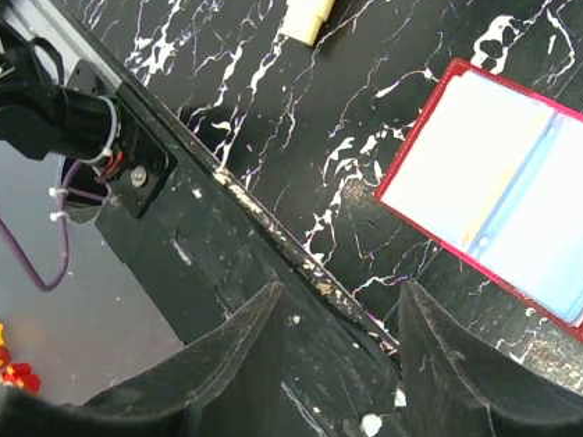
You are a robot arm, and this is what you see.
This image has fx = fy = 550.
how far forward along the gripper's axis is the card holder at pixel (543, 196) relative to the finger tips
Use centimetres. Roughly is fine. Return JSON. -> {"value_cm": 13}
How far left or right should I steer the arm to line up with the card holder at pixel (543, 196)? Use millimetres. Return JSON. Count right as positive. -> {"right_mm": 110}
